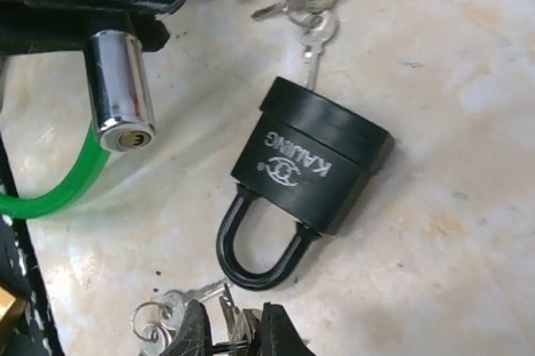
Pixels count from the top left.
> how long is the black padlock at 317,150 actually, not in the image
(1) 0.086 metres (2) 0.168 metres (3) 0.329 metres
(1) 0.086 metres
